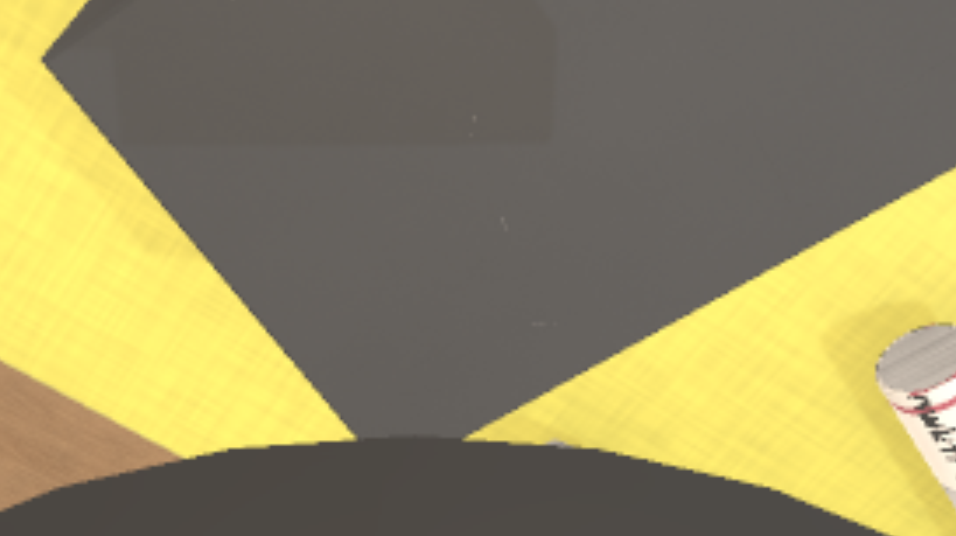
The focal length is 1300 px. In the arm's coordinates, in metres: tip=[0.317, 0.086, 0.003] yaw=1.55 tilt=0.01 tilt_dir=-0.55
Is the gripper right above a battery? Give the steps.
Battery: pixel (950, 436)
Going straight down, the gripper lands at: (415, 183)
Offset right in the image ≈ 0.095 m
Offset up in the image ≈ -0.066 m
Image right, in the arm's axes = (cos(yaw), sin(yaw)) = (cos(1.55), sin(1.55)) = (0.021, 1.000)
Image up, in the arm's axes = (-sin(yaw), cos(yaw)) = (-1.000, 0.021)
Move = offset right × image right + offset up × image up = 0.095 × (0.021, 1.000) + (-0.066) × (-1.000, 0.021) = (0.068, 0.094) m
Target = tip + move = (0.317, 0.086) + (0.068, 0.094) = (0.385, 0.180) m
Distance to move = √(0.068² + 0.094²) = 0.116 m
Lined up (within 0.02 m)? 0.116 ≥ 0.02, so no
